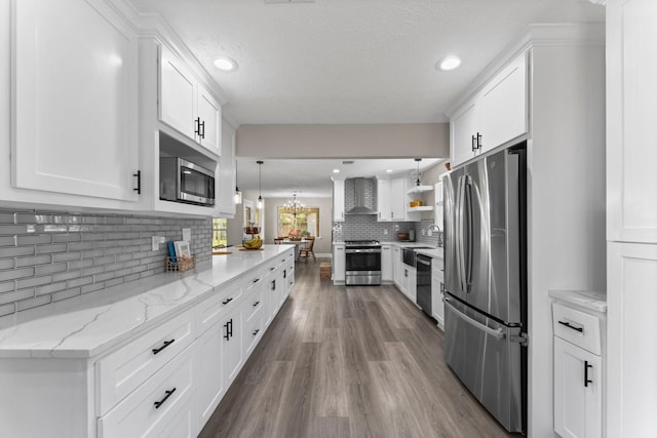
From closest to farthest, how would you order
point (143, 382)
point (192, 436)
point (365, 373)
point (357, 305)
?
1. point (143, 382)
2. point (192, 436)
3. point (365, 373)
4. point (357, 305)

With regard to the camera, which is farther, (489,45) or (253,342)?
(253,342)

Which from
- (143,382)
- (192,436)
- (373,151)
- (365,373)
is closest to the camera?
(143,382)

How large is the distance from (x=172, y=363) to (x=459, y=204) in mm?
2074

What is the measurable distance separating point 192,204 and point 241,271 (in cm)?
61

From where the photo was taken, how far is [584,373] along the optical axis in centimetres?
146

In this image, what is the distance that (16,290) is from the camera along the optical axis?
3.99 ft

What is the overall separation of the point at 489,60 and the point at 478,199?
951mm

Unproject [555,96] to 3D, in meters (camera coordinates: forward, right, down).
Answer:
(1.70, 1.31, -0.70)

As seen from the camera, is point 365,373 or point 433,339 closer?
point 365,373

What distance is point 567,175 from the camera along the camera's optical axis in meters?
1.71

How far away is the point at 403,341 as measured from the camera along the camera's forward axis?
318 cm

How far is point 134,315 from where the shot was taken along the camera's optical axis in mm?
1175

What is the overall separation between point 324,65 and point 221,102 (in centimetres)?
105

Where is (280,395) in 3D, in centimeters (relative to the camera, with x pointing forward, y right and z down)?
(214, -35, 128)

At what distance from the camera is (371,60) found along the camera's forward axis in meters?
1.99

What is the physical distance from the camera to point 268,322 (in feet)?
10.8

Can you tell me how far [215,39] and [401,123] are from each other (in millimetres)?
2048

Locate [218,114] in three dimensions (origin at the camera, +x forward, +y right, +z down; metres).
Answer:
(2.49, -0.93, -0.88)

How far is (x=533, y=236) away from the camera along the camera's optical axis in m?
1.69

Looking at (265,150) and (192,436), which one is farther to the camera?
(265,150)

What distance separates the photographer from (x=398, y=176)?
643 cm

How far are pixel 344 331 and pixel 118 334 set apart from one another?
2.80m
